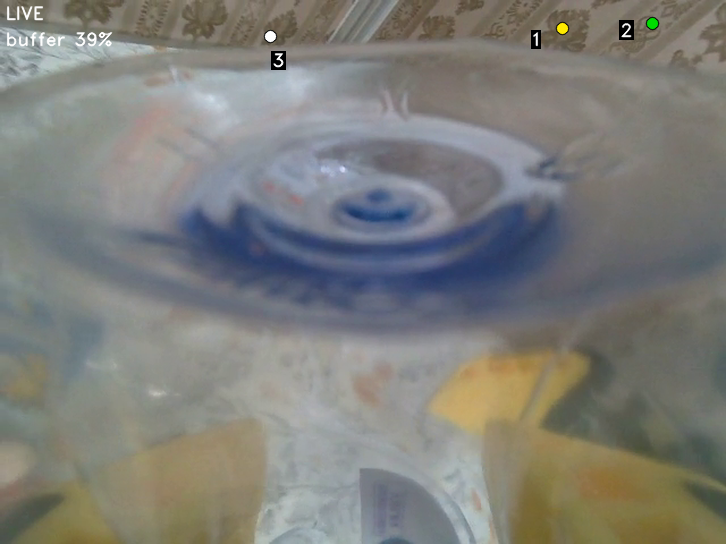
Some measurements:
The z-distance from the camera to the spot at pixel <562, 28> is 61 cm.
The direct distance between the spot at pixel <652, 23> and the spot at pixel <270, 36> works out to 52 cm.
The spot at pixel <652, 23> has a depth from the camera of 55 cm.
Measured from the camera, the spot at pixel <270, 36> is 67 cm away.
